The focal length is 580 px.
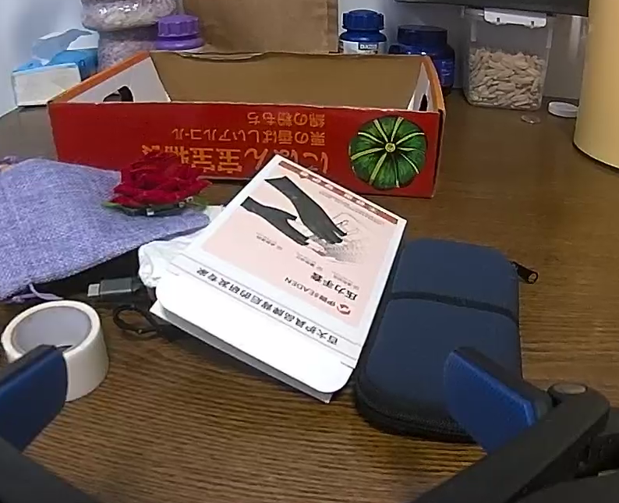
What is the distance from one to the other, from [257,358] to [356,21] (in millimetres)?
560

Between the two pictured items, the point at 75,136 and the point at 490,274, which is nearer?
the point at 490,274

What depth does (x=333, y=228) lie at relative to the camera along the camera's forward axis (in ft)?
1.06

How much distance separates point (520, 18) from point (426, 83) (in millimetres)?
176

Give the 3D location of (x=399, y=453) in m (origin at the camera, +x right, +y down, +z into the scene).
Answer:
(0.038, 0.083, 0.228)

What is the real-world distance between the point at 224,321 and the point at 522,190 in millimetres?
309

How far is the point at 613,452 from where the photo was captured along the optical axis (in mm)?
82

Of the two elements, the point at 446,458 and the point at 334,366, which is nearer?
the point at 446,458

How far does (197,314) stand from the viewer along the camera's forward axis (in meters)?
0.24

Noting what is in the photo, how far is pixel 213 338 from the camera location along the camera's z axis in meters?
0.25

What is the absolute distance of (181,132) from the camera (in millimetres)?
436

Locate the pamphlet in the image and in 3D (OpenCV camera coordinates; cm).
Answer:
[296,275], at (-0.6, 1.2, 28.0)

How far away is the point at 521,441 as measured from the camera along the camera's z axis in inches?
2.95

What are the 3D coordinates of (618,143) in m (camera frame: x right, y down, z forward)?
(0.294, -0.097, 0.485)

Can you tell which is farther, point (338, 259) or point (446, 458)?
point (338, 259)

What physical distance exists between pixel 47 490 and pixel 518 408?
78mm

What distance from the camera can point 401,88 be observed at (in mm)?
609

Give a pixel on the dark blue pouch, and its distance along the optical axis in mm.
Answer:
[449, 313], 269 mm

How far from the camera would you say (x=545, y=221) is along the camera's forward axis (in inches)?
16.13
